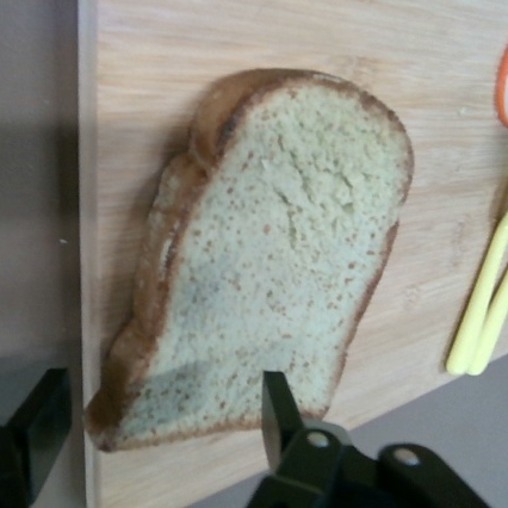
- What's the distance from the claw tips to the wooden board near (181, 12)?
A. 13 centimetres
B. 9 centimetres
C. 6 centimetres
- A
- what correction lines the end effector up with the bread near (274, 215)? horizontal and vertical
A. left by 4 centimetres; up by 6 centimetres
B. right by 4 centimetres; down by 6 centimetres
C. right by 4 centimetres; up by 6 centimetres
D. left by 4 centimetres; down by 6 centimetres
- C
